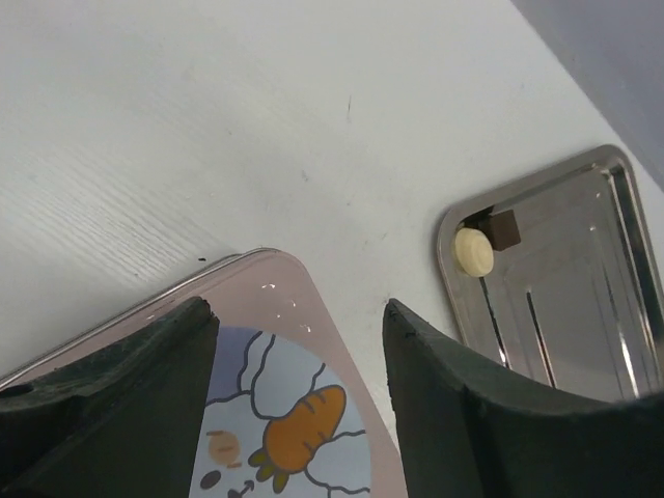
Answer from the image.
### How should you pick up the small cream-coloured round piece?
Pinch it gently by its sides.

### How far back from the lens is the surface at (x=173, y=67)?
Approx. 25.4 cm.

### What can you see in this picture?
Between my dark gripper fingers I see a white tabletop with a pinkish item bearing a cartoon carrot picture, and a grey metal tray holding two small objects in its corner.

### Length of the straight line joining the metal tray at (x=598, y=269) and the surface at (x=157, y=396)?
Approx. 44.2 cm.

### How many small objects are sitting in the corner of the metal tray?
There are two small objects.

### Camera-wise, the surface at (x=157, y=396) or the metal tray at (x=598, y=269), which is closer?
The surface at (x=157, y=396).

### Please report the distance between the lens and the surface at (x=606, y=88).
Approx. 45.8 cm.

